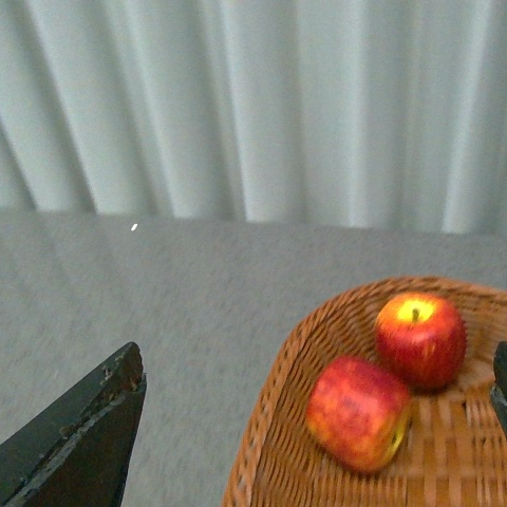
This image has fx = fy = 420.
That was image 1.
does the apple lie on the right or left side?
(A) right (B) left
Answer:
A
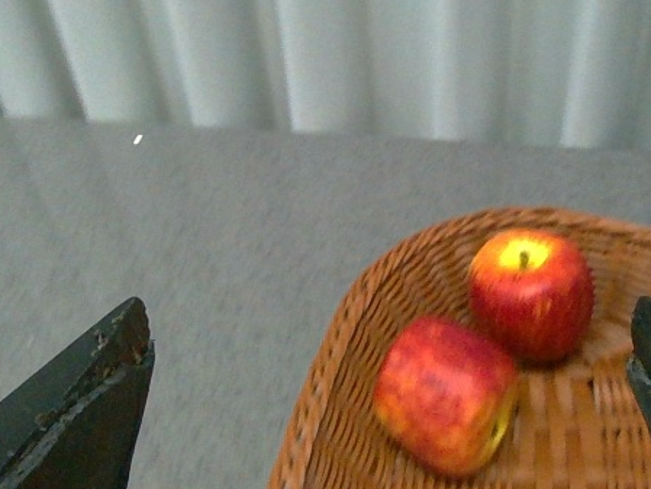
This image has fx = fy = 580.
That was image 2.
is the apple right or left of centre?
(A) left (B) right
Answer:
B
